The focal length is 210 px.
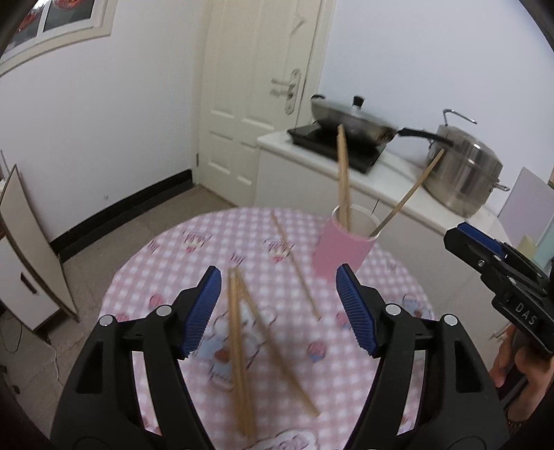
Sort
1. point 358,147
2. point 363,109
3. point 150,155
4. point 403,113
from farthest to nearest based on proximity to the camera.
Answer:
point 150,155
point 363,109
point 403,113
point 358,147

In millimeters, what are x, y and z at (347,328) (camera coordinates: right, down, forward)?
(101, 170, 271)

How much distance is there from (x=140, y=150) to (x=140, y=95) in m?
0.39

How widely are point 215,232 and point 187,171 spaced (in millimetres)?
1528

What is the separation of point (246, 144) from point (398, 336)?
136.2 centimetres

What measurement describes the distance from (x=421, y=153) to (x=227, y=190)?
132.6 cm

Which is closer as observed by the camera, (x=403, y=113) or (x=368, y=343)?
(x=368, y=343)

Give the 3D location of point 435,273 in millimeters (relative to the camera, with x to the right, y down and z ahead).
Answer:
(447, 171, 474)

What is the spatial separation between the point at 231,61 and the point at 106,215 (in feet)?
4.44

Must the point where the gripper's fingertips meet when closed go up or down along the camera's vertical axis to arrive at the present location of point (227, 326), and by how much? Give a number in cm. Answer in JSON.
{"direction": "down", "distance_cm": 11.5}

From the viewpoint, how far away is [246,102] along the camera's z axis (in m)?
1.16

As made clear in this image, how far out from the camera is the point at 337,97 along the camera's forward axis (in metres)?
0.87

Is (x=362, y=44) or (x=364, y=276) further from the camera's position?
(x=362, y=44)

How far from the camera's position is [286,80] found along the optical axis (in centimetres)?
95.9

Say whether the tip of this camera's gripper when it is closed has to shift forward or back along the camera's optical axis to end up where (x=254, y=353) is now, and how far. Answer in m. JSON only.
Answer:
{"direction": "forward", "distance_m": 0.097}

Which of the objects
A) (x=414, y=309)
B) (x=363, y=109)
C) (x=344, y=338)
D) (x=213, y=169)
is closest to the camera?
(x=344, y=338)

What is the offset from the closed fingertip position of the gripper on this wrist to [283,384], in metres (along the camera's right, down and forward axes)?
(0.005, 0.171, 0.067)

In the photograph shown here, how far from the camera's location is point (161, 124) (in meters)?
1.29

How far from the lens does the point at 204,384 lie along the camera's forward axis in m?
0.18

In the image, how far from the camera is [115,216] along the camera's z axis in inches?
49.30

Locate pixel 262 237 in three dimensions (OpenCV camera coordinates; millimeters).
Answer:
(-29, 44, 399)

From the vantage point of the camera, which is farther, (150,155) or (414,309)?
(150,155)

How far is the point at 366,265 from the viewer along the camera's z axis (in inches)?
14.96

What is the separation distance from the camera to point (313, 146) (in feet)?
1.95

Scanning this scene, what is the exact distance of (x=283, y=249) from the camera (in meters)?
0.38

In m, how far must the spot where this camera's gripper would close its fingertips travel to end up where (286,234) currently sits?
0.29

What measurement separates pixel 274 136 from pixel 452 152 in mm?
580
